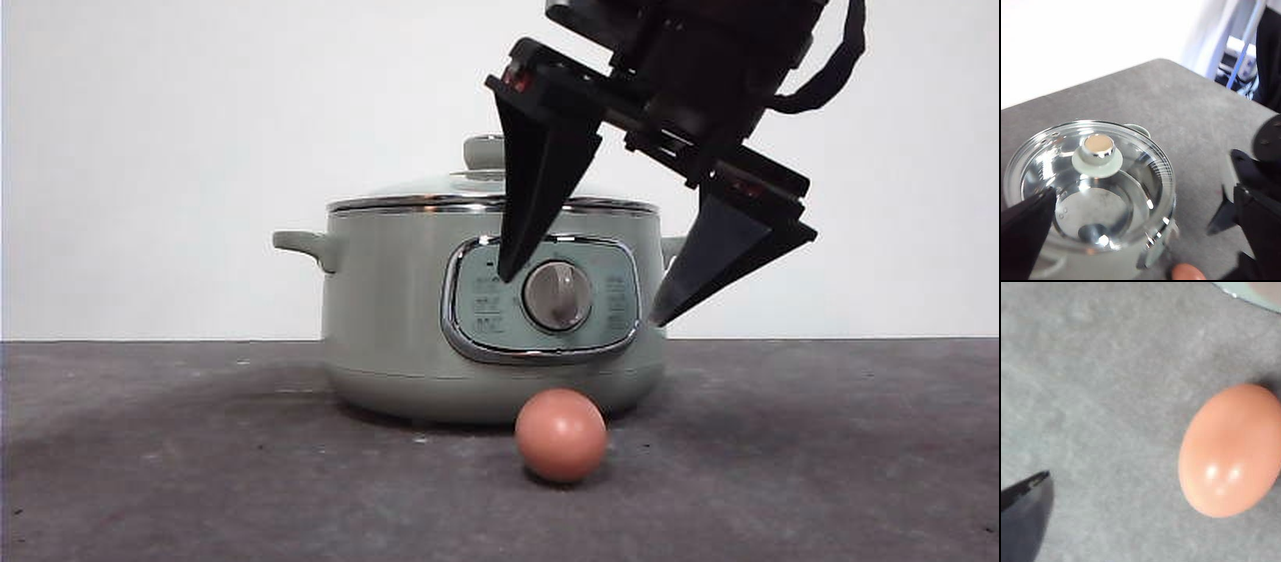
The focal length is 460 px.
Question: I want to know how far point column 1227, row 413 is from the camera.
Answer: 0.18 metres

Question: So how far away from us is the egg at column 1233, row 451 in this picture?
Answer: 0.18 metres

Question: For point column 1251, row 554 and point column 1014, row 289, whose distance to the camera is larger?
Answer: Point column 1014, row 289

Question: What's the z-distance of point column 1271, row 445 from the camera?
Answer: 0.18 metres

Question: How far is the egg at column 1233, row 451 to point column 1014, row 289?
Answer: 0.16 metres

